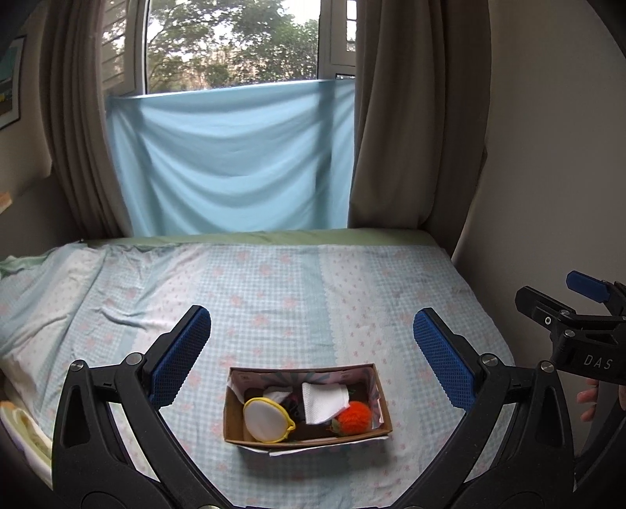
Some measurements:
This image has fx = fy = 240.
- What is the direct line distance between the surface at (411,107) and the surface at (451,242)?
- 68 centimeters.
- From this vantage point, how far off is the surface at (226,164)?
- 104 centimeters.
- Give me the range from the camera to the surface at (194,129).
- 92 centimeters.
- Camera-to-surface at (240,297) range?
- 73 centimeters.
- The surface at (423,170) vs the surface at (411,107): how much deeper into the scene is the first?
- 14 centimeters.
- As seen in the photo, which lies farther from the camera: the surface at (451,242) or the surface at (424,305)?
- The surface at (451,242).
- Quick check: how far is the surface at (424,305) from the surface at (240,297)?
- 59 centimeters.
